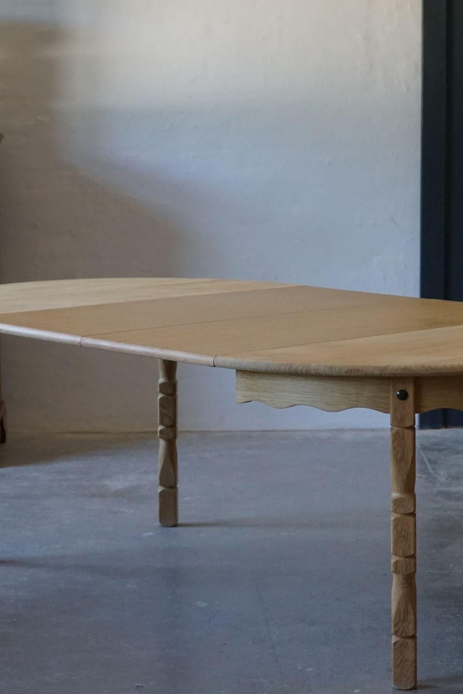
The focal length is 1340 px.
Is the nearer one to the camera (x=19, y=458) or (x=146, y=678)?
(x=146, y=678)

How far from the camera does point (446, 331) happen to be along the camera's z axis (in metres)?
3.21

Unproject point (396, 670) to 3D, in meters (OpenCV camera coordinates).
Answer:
(0.37, 0.73, 3.00)

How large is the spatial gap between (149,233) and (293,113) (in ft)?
2.60

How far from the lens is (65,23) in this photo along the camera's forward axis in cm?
558

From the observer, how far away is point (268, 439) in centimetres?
561

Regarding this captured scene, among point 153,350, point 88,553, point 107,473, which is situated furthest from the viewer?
point 107,473

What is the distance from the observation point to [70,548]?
410 centimetres

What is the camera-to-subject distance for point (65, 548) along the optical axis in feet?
13.5

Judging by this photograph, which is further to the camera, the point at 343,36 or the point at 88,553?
the point at 343,36

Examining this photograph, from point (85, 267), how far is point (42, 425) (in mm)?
705

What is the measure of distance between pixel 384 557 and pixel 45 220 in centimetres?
242

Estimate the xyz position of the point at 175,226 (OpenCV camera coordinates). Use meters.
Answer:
(-0.24, -0.51, 5.72)

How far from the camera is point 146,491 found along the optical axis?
4.78 metres

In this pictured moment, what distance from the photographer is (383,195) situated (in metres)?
5.73

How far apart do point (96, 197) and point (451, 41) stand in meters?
1.64

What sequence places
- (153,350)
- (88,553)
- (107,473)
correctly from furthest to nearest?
(107,473)
(88,553)
(153,350)

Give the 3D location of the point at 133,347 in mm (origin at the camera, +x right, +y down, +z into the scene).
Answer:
(-220, 1, 3019)

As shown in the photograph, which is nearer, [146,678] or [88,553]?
[146,678]

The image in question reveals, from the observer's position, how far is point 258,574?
3.82 metres

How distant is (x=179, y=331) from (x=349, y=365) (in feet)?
1.87

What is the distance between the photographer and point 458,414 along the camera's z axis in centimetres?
581

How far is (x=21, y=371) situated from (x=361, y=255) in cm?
154
